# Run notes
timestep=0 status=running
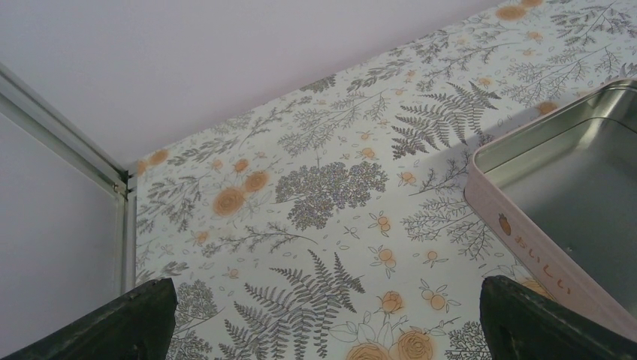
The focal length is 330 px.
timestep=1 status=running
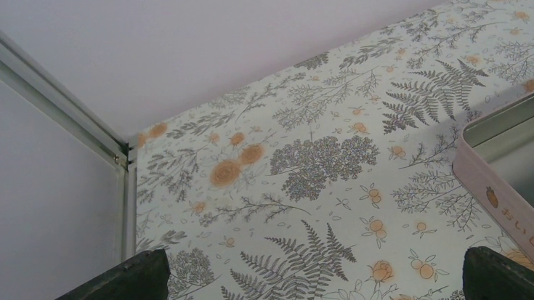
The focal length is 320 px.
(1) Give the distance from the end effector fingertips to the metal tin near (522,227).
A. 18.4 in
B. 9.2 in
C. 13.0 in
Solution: B
